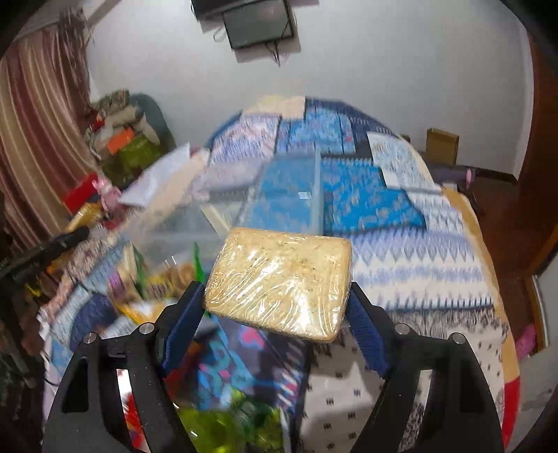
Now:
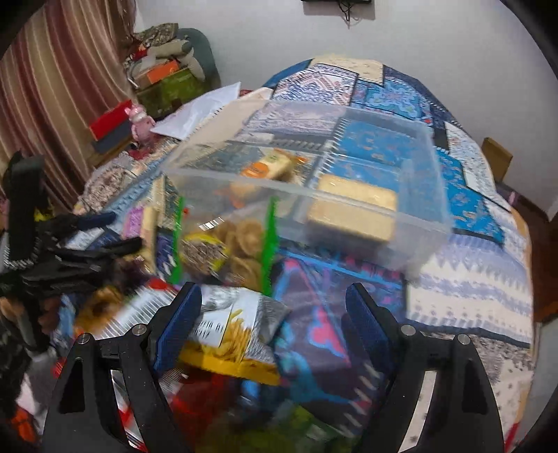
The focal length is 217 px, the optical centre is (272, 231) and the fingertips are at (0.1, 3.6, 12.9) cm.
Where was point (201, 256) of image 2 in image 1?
[158, 295]
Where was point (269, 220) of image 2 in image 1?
[196, 260]
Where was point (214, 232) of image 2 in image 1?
[163, 276]
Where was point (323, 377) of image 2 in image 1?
[254, 368]
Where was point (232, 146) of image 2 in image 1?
[179, 209]
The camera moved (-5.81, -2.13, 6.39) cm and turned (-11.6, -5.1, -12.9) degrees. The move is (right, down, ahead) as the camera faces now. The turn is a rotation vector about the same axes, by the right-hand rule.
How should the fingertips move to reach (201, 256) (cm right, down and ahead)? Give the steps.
Same point in image 1: (158, 295)
Lens distortion: too large to triangulate
Depth by eye ≈ 14.6 cm
Right of the camera ≈ -5.0 cm
Down from the camera ≈ 1.8 cm
Offset = (right, down, depth) - fingertips = (-5.0, 1.8, 14.6) - (0.1, 3.6, 12.9) = (-5.1, -1.8, 1.7) cm
Between the fingers? no
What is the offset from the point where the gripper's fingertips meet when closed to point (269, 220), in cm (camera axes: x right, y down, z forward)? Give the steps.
Same point in image 1: (196, 260)
Lens distortion: too large to triangulate
Depth by eye ≈ 15.6 cm
Right of the camera = (x - centre x) * depth / focal length = (269 - 272) * 15.6 / 217 = -0.2 cm
Down from the camera = (y - centre y) * depth / focal length = (220 - 231) * 15.6 / 217 = -0.8 cm
Offset = (right, down, depth) - fingertips = (-0.2, -0.8, 15.6) - (0.1, 3.6, 12.9) = (-0.3, -4.4, 2.7) cm
Between the fingers? no
